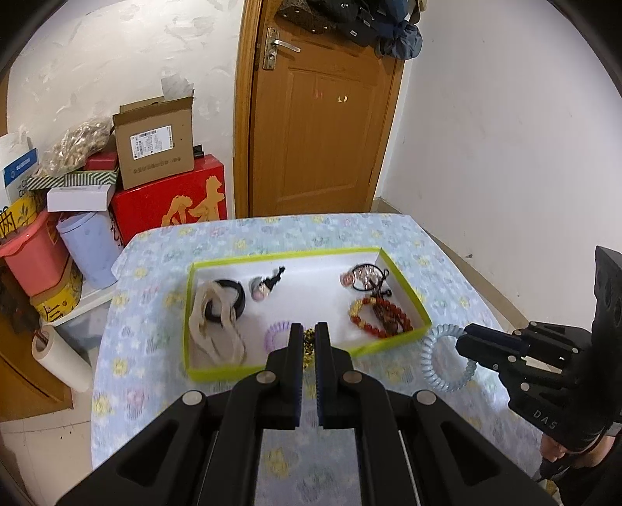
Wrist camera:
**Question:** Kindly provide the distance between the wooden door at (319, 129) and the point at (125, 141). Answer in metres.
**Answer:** 0.810

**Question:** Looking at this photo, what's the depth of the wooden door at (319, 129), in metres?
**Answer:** 0.963

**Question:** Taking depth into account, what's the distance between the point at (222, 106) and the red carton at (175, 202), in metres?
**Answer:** 0.403

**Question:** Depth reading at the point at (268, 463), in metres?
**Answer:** 0.160

